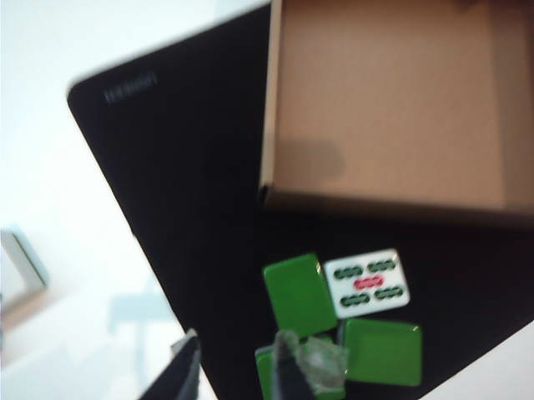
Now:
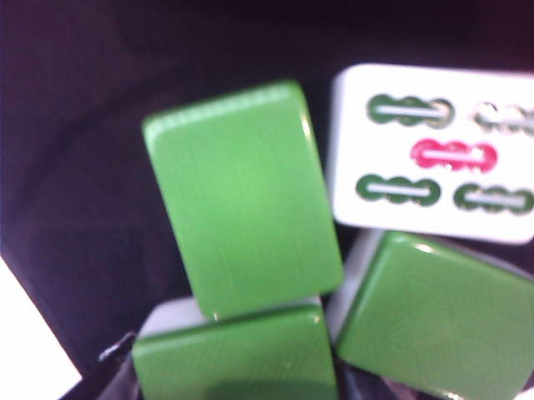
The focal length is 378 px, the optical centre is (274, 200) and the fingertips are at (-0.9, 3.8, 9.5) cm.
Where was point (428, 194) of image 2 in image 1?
[365, 298]
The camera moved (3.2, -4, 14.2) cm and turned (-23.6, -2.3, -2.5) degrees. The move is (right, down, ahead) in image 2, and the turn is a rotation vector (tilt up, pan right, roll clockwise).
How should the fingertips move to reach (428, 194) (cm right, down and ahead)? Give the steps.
Match in image 1: (365, 298)
Lens distortion: too large to triangulate
Depth by eye: about 7.8 cm
Right of the camera = (x - centre x) * depth / focal length = (428 - 274) * 7.8 / 378 = 3.2 cm
Down from the camera = (y - centre y) * depth / focal length = (194 - 200) * 7.8 / 378 = -0.1 cm
Offset = (right, down, depth) - fingertips = (3.2, -0.1, 7.8) - (-0.9, 3.8, 9.5) = (4.1, -3.9, -1.7) cm
Would the fingertips close on that exact spot? no
